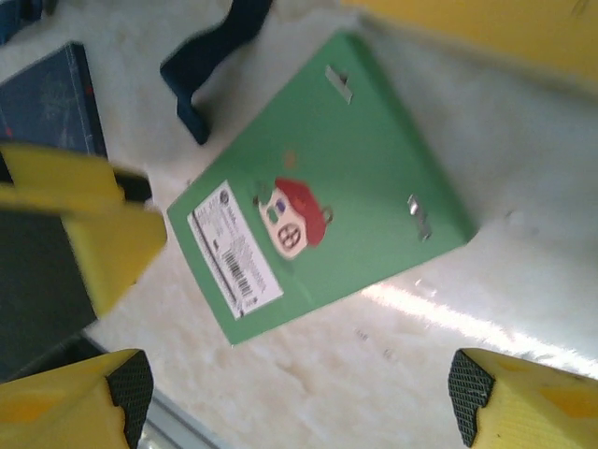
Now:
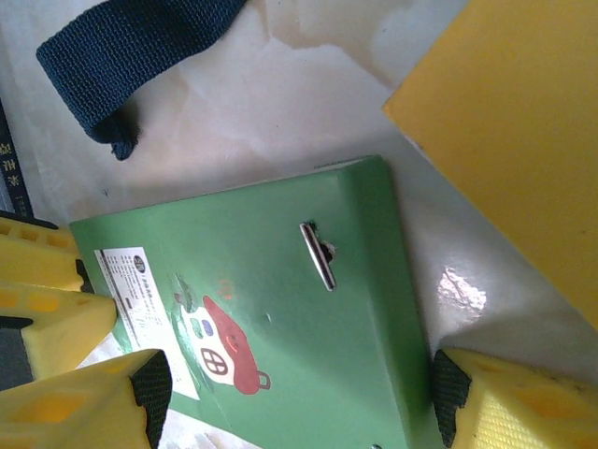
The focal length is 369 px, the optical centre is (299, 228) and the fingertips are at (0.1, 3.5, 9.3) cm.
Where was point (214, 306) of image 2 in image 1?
[283, 180]
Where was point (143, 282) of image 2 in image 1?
[227, 212]
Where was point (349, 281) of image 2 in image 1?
[358, 86]
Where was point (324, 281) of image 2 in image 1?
[346, 98]
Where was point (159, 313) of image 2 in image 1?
[241, 230]
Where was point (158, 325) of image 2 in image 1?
[242, 243]
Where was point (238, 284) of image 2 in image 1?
[298, 146]
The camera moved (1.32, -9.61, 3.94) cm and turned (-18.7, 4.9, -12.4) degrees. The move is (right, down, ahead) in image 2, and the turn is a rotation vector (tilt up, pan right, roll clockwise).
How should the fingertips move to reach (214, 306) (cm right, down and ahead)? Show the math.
Same point in image 1: (283, 180)
Lens distortion: small
Without the rotation = (283, 180) rotated by (18.7, -4.9, 12.4) degrees = (274, 41)
Shift in y = 41 - 306 = -265 px
Pixels from centre = 41 - 228 = -187 px
Depth = (focal length × move down - pixels from centre × move ahead) / shift = (369 × (-9.61) - (-187) × 3.94) / (-265) = (-3546.09 - (-736.78)) / (-265) = -2809.31 / (-265) = 10.6 cm
Right of the camera = (x - centre x) × depth / focal length = (214 - 299) × 10.6 / 369 = -2.4 cm
Down from the camera = (y - centre y) × depth / focal length = (306 - 228) × 10.6 / 369 = 2.2 cm
Offset = (right, down, depth) - fingertips = (-2.4, 2.2, 10.6) - (0.1, 3.5, 9.3) = (-2.5, -1.3, 1.3) cm
Is that point where the fingertips would close? no
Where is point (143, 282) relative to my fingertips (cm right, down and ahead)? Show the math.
Same point in image 1: (227, 212)
Lens distortion: small
Without the rotation = (227, 212) rotated by (18.7, -4.9, 12.4) degrees = (206, 63)
Shift in y = 63 - 282 = -219 px
Pixels from centre = 63 - 228 = -165 px
Depth = (focal length × move down - pixels from centre × move ahead) / shift = (369 × (-9.61) - (-165) × 3.94) / (-219) = (-3546.09 - (-650.1)) / (-219) = -2895.99 / (-219) = 13.2 cm
Right of the camera = (x - centre x) × depth / focal length = (143 - 299) × 13.2 / 369 = -5.6 cm
Down from the camera = (y - centre y) × depth / focal length = (282 - 228) × 13.2 / 369 = 1.9 cm
Offset = (right, down, depth) - fingertips = (-5.6, 1.9, 13.2) - (0.1, 3.5, 9.3) = (-5.7, -1.6, 3.9) cm
Is that point where the fingertips would close? no
